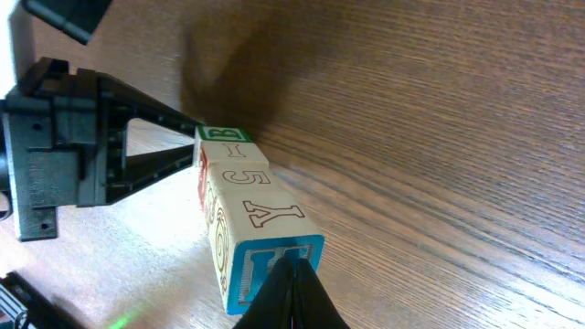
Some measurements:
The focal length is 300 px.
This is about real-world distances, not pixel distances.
the spot at pixel 448,75 to the spot at pixel 61,313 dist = 530 millimetres.
distance between the spot at pixel 253,69 and the spot at pixel 236,124 = 38 millimetres.
the spot at pixel 253,69 observed depth = 184 millimetres.
farther of the spot at pixel 236,124 and the spot at pixel 292,296 = The spot at pixel 236,124.
the spot at pixel 61,313 range from camera = 403 millimetres.
the spot at pixel 45,242 z distance from camera = 377 millimetres.
